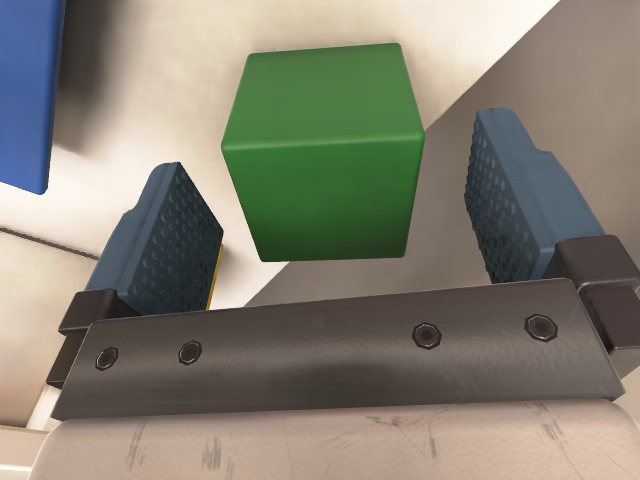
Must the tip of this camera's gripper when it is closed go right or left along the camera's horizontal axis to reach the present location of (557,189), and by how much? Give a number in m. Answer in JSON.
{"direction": "right", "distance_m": 0.051}

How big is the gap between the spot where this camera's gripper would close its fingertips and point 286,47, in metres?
0.050

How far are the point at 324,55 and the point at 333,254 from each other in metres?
0.069

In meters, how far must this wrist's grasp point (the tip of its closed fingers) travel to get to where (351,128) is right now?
0.034

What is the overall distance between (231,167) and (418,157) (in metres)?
0.052

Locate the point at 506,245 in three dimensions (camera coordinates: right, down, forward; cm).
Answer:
(4.7, 0.1, 9.3)

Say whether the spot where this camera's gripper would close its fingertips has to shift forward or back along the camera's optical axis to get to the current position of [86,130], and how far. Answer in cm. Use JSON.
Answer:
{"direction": "forward", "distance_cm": 2.9}

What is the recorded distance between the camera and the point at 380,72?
11.5 centimetres

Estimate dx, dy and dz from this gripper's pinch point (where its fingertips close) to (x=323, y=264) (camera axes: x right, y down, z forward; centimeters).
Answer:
(0.4, 6.8, 57.4)

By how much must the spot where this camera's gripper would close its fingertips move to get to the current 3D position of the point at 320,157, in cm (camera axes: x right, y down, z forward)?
(-0.3, -0.1, -3.0)

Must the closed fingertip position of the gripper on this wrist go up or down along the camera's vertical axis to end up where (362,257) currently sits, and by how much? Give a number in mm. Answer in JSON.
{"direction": "down", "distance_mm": 27}

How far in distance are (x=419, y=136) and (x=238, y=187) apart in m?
0.053

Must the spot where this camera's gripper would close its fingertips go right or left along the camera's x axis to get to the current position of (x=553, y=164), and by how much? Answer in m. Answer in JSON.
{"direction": "right", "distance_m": 0.053}

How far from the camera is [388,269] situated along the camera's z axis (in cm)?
52.5

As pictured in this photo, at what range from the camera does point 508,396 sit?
0.175 feet

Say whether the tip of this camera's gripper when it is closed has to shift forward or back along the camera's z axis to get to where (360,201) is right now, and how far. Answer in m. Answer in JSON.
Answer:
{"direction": "back", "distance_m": 0.017}

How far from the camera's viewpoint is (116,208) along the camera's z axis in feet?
0.646

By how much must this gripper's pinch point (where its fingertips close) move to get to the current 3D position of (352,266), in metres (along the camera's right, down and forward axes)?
(0.051, 0.065, 0.481)

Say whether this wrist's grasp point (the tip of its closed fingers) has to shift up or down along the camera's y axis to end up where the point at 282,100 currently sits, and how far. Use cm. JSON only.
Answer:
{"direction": "up", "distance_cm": 2.1}

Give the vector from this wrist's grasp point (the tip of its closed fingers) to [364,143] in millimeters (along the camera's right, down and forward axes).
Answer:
(9, -4, -34)
